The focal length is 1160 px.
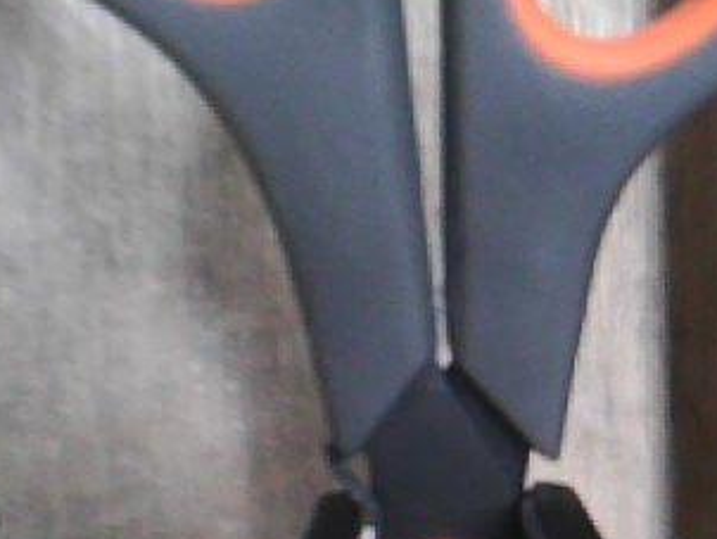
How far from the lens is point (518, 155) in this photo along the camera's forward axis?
0.100 meters

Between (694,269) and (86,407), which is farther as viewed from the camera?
(694,269)

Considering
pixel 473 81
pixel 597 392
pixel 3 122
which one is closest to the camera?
pixel 473 81

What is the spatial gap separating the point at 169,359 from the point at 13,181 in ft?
0.102

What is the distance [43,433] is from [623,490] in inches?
3.71

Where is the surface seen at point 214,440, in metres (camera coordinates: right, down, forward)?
(-0.020, 0.024, 0.163)

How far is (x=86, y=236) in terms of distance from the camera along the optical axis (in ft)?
0.512

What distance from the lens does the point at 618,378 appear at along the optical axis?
0.630 ft

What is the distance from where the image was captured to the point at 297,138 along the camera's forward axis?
3.94 inches

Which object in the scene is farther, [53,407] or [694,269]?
[694,269]

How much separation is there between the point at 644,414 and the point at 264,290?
0.071 metres

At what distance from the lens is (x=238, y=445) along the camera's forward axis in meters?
0.164

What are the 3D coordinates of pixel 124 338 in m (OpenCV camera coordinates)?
(-0.031, 0.009, 0.158)

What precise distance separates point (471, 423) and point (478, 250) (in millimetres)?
17

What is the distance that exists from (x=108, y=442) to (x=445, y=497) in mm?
64

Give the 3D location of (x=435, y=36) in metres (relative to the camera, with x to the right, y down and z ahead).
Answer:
(0.012, -0.036, 0.177)

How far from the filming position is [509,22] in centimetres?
9.7

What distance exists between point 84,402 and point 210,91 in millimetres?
69

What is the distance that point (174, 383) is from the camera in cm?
16.1

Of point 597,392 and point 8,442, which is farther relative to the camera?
point 597,392

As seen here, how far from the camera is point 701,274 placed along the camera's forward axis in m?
0.198

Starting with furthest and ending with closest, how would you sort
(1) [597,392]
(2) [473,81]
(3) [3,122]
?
1. (1) [597,392]
2. (3) [3,122]
3. (2) [473,81]

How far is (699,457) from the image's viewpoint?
0.653 ft
